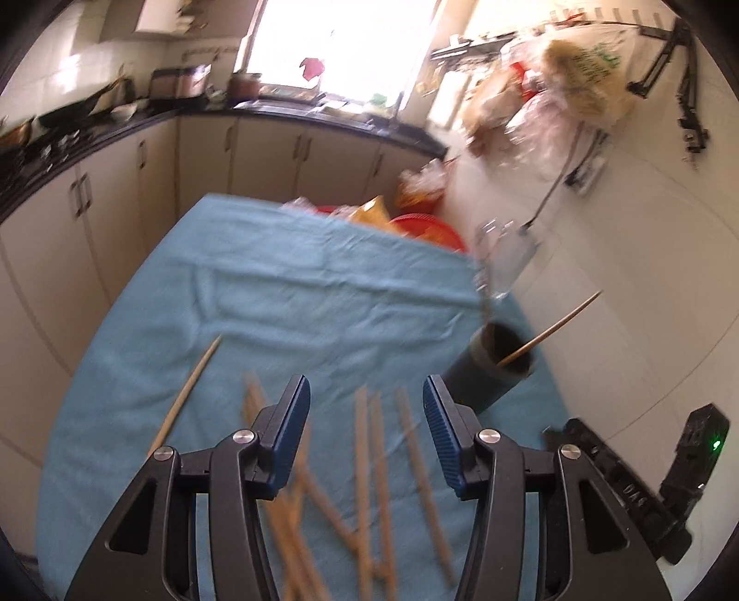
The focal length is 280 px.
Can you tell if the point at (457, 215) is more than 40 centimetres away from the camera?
Yes.
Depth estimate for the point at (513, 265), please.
About 49.6 centimetres.
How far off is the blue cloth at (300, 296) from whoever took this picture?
About 38.0 centimetres.
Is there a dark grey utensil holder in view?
Yes.
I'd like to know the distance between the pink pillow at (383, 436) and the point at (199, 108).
I'd need a view that shows the pink pillow, and this one doesn't.
